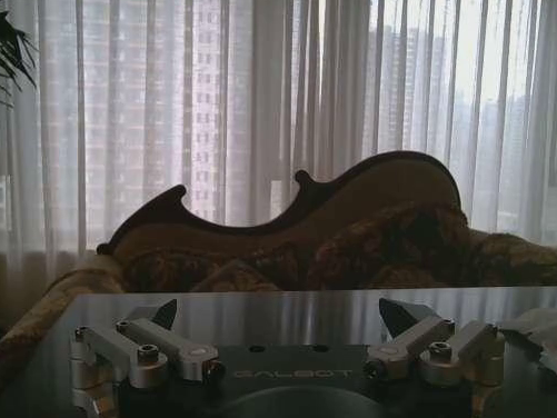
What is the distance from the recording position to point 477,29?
2766 mm

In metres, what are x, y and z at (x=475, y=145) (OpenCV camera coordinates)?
(1.244, -0.407, 2.834)

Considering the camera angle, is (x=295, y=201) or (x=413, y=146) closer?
(x=295, y=201)

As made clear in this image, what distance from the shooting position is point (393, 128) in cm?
271.9

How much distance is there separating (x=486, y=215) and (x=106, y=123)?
2.398m

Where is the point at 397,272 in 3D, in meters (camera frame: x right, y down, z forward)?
(0.455, 0.246, 1.712)

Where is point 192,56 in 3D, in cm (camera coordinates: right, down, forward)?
(-47.3, -84.3, 238.3)

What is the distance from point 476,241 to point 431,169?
0.397m

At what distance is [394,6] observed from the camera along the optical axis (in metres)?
2.643

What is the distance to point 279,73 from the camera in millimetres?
2506

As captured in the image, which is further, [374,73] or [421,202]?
[374,73]

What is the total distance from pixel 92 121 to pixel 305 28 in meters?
1.304

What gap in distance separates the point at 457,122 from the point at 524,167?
1.873 ft

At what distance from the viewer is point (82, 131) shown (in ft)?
7.513

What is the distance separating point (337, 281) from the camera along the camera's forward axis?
67.94 inches

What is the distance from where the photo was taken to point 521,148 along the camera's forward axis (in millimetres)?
2915

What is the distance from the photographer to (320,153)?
2615 mm

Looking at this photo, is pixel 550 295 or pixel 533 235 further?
pixel 533 235

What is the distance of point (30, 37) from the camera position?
7.156ft

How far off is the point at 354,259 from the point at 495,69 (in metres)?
1.847

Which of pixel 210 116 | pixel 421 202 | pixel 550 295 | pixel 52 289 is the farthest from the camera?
pixel 210 116

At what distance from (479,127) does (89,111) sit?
2.348m

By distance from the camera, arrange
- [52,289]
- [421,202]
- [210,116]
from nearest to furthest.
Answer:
[52,289], [421,202], [210,116]
